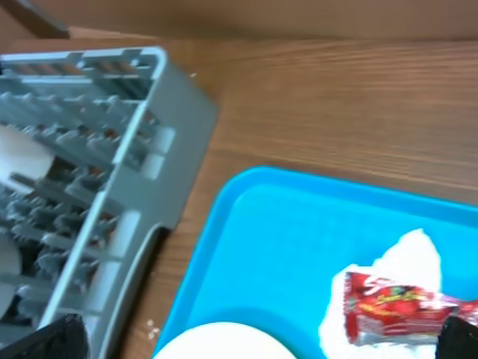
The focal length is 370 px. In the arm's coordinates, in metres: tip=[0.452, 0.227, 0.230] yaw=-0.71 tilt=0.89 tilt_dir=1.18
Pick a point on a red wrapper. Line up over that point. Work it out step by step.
Red wrapper: pixel (434, 307)
Going straight down, the gripper lands at: (360, 350)
Offset right in the picture ≈ 0.056 m
Offset up in the picture ≈ 0.028 m
Picture right, in the arm's axes = (cos(yaw), sin(yaw)) = (cos(-0.71), sin(-0.71)) = (0.758, -0.652)
Picture up, in the arm's axes = (-sin(yaw), cos(yaw)) = (0.652, 0.758)
Move = offset right · picture right + offset up · picture up = 0.056 · (0.758, -0.652) + 0.028 · (0.652, 0.758) = (0.061, -0.015) m
Target = tip + move = (0.452, 0.227) + (0.061, -0.015) = (0.513, 0.212) m
Length of the move = √(0.061² + (-0.015)²) = 0.063 m
Lined up to begin with (within 0.02 m)? 0.063 ≥ 0.02, so no
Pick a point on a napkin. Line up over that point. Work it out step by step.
Napkin: pixel (399, 262)
Going straight down, the gripper lands at: (360, 350)
Offset right in the picture ≈ 0.037 m
Offset up in the picture ≈ 0.065 m
Picture right, in the arm's axes = (cos(yaw), sin(yaw)) = (cos(-0.71), sin(-0.71)) = (0.758, -0.652)
Picture up, in the arm's axes = (-sin(yaw), cos(yaw)) = (0.652, 0.758)
Move = offset right · picture right + offset up · picture up = 0.037 · (0.758, -0.652) + 0.065 · (0.652, 0.758) = (0.070, 0.025) m
Target = tip + move = (0.452, 0.227) + (0.070, 0.025) = (0.522, 0.252) m
Length of the move = √(0.070² + 0.025²) = 0.074 m
Lined up to begin with (within 0.02 m)? 0.074 ≥ 0.02, so no
